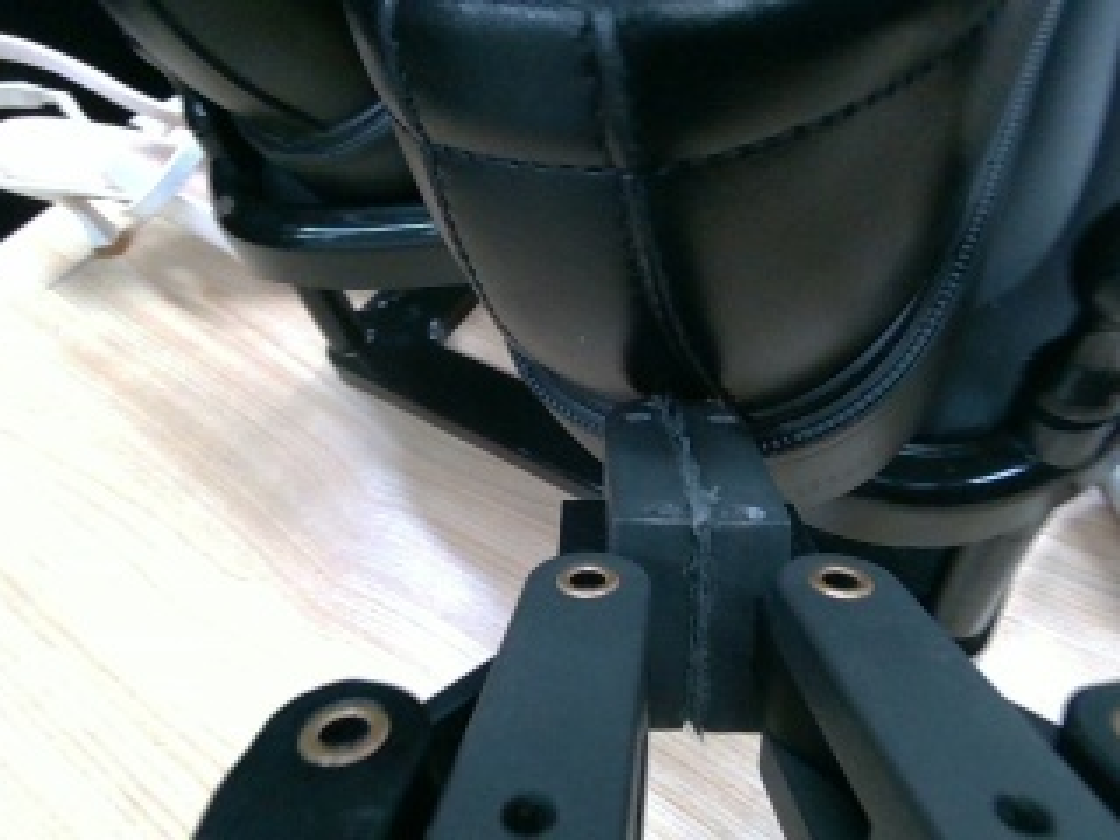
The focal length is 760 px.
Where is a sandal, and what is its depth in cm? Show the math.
Location: (120, 173)
Edges: (52, 202), (104, 75)
Apparent span = √((104 - 52)² + (202 - 75)²) = 137 px
Actual span ≈ 6.4 cm
Distance from the camera = focal length · actual span / apparent span = 760 · 6.4 / 137 = 35.5 cm
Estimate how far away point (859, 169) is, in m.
0.080
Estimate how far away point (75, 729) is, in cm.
25.3
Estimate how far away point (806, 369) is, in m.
0.103
